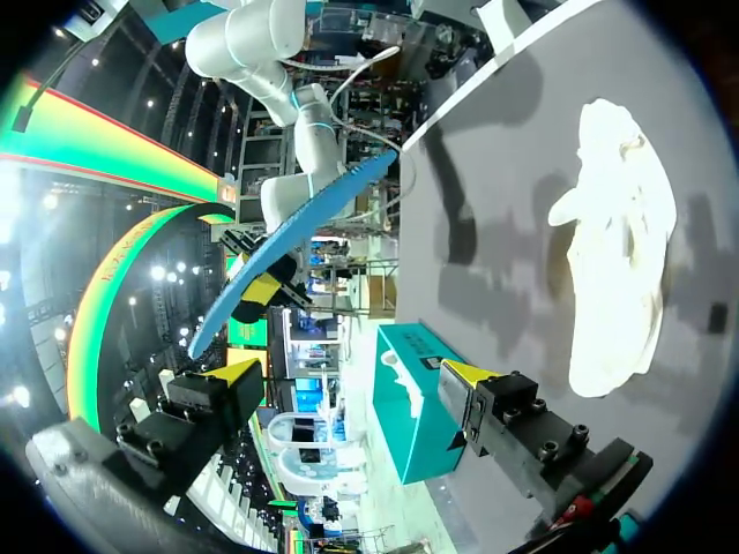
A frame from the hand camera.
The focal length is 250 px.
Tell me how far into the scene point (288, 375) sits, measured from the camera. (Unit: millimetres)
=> Looks like 6590 millimetres.
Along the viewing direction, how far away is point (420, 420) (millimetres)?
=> About 381 millimetres from the camera.
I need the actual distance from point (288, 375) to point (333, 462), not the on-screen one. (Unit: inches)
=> Somewhere around 113.9 inches.
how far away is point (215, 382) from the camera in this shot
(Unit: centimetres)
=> Approximately 6.6 centimetres.
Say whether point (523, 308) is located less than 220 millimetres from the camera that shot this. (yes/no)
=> No.
